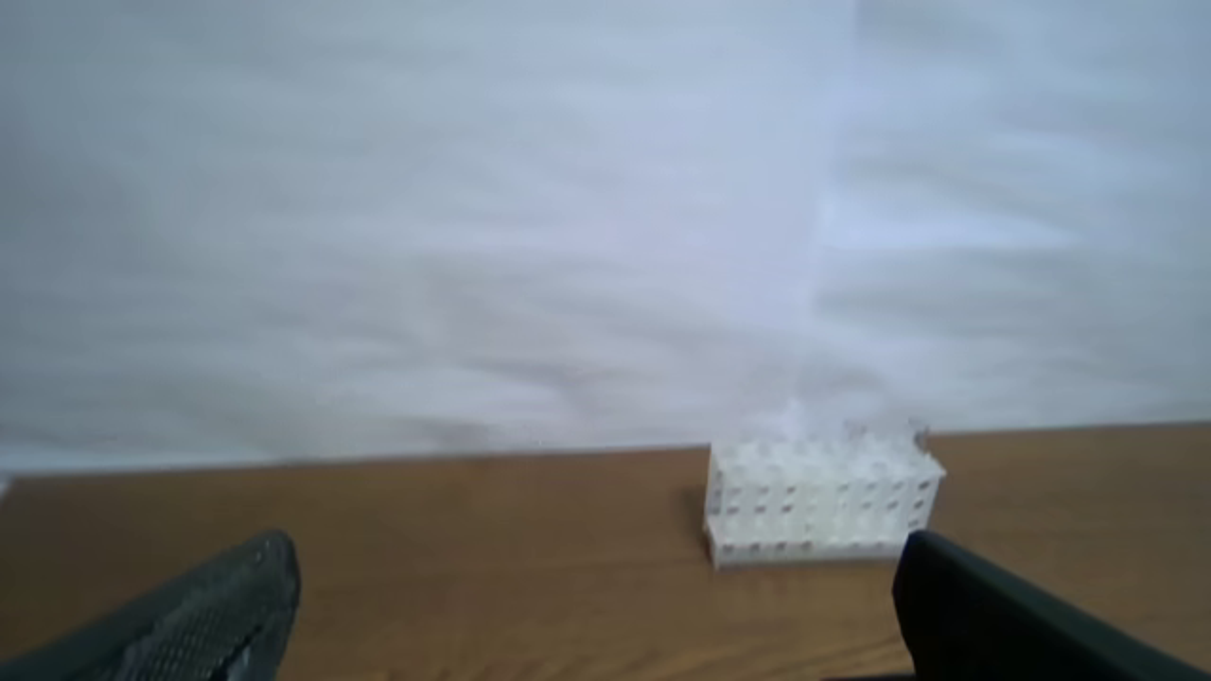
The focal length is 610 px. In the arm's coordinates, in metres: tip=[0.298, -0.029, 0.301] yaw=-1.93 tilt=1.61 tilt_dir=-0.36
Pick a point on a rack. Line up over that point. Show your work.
Rack: at (824, 500)
Going straight down, the gripper lands: below the picture
Gap right in the picture ~ 0.180 m
Gap up in the picture ~ 0.327 m
Picture right, in the arm's axes = (cos(yaw), sin(yaw)) = (cos(-1.93), sin(-1.93)) = (-0.352, -0.936)
Picture up, in the arm's axes = (-sin(yaw), cos(yaw)) = (0.936, -0.352)
Move = gap right * picture right + gap up * picture up = 0.180 * (-0.352, -0.936) + 0.327 * (0.936, -0.352) = (0.243, -0.284) m
Goal = tip + move = (0.298, -0.029) + (0.243, -0.284) = (0.541, -0.313) m
Distance to move = sqrt(0.243**2 + (-0.284)**2) = 0.374 m
Already lined up (within 0.02 m)? 0.374 >= 0.02, so no
